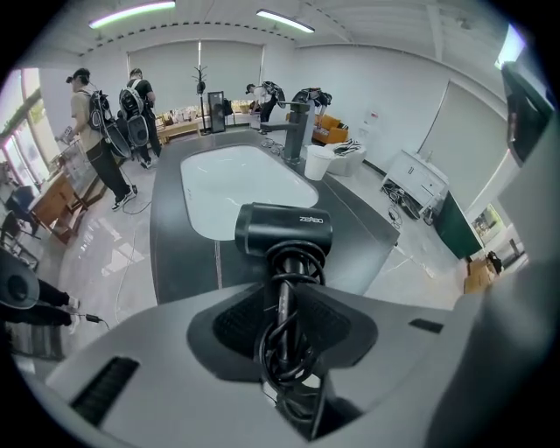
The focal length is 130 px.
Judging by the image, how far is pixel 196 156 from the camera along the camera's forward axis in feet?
1.263

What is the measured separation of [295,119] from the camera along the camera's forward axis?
0.316 meters

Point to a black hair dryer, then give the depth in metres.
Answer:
(282, 229), 0.150 metres

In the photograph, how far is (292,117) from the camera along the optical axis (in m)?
0.317

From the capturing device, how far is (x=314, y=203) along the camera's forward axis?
29.5 cm

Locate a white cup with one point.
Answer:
(317, 162)

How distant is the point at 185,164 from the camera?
0.344 meters

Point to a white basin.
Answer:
[236, 178]

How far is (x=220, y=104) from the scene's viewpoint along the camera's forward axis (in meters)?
2.400

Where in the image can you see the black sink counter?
(175, 254)

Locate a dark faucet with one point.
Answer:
[298, 131]
